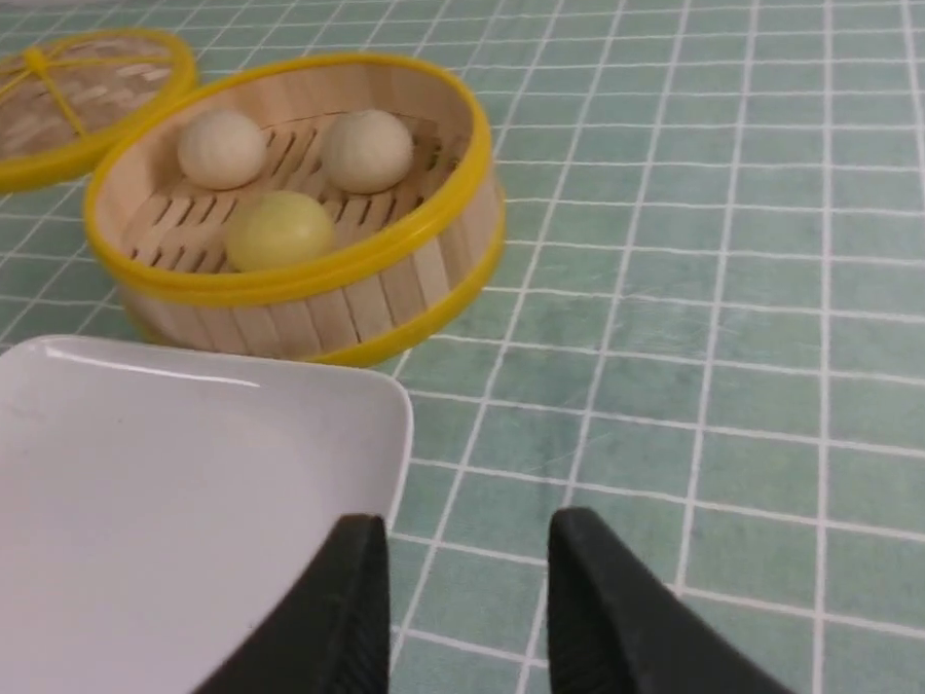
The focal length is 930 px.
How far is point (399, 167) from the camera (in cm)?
51.5
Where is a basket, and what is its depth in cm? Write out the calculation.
Pixel: (341, 309)
Opposite edges: (97, 259), (497, 179)
Size in pixels = √((497 - 97)² + (259 - 179)²) = 408 px
Real size ≈ 20.7 cm
Depth = focal length × real size / size in pixels = 930 × 20.7 / 408 = 47.2 cm
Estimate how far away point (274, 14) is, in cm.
81.7
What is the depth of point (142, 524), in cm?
41.1
